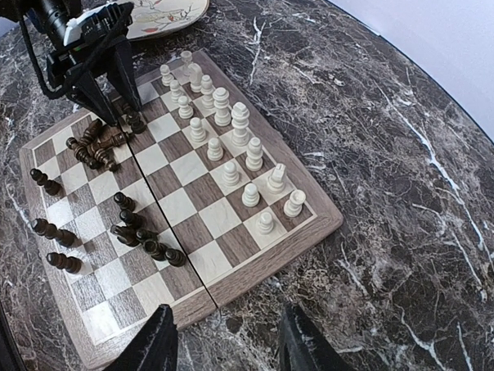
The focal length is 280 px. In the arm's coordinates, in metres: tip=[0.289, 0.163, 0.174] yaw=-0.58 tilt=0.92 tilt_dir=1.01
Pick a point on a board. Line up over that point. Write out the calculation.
Board: at (197, 214)
Spot straight below the gripper: (231, 311)
Offset right in the image ≈ -0.031 m
Offset up in the image ≈ 0.088 m
Image right, in the arm's axes = (cos(yaw), sin(yaw)) = (cos(-0.58), sin(-0.58)) = (0.836, -0.548)
Image up, in the arm's axes = (-sin(yaw), cos(yaw)) = (0.548, 0.836)
Move = offset right × image right + offset up × image up = -0.031 × (0.836, -0.548) + 0.088 × (0.548, 0.836) = (0.022, 0.091) m
Target = tip + move = (0.289, 0.163) + (0.022, 0.091) = (0.311, 0.254) m
Distance to move = √(0.022² + 0.091²) = 0.094 m
Lined up already (within 0.02 m)? 0.094 ≥ 0.02, so no
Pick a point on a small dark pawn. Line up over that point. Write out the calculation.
Small dark pawn: at (126, 203)
Spot straight below the gripper: (231, 311)
Offset right in the image ≈ -0.097 m
Offset up in the image ≈ 0.093 m
Image right, in the arm's axes = (cos(yaw), sin(yaw)) = (cos(-0.58), sin(-0.58)) = (0.836, -0.548)
Image up, in the arm's axes = (-sin(yaw), cos(yaw)) = (0.548, 0.836)
Move = offset right × image right + offset up × image up = -0.097 × (0.836, -0.548) + 0.093 × (0.548, 0.836) = (-0.030, 0.131) m
Target = tip + move = (0.289, 0.163) + (-0.030, 0.131) = (0.259, 0.294) m
Distance to move = √((-0.030)² + 0.131²) = 0.134 m
Lined up already (within 0.02 m)? 0.134 ≥ 0.02, so no
